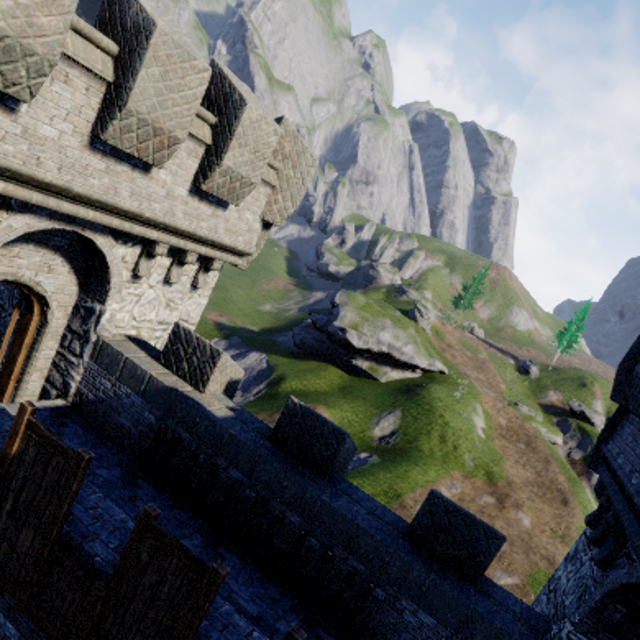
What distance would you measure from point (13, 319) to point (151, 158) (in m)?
4.55

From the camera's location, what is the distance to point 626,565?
6.83 metres

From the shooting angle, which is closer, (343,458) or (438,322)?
(343,458)

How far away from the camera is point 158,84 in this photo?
822 cm

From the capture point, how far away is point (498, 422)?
165ft

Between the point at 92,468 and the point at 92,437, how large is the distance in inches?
42.4

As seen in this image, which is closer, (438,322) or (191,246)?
(191,246)

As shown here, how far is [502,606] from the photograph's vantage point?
7.98 metres

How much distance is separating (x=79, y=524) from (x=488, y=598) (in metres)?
6.21

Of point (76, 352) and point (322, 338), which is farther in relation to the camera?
point (322, 338)

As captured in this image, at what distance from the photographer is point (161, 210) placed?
10.2m

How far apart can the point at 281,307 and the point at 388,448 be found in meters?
38.7

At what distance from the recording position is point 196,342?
414 inches

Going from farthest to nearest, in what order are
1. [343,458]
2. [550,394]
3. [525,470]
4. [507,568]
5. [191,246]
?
[550,394] → [525,470] → [507,568] → [191,246] → [343,458]

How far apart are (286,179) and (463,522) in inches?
341

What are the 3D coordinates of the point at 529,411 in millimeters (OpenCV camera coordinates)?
(21475, 9555, 53958)

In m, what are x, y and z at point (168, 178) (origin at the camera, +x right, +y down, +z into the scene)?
(-2.82, -2.58, 9.94)

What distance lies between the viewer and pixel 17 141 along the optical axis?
7.33 m

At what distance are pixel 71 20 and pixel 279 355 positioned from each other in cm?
4812

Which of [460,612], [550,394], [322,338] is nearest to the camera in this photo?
[460,612]

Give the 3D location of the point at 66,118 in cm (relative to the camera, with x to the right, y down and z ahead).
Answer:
(-366, -285, 779)

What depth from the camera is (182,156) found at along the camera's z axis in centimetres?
1001

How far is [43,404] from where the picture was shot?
10460 mm
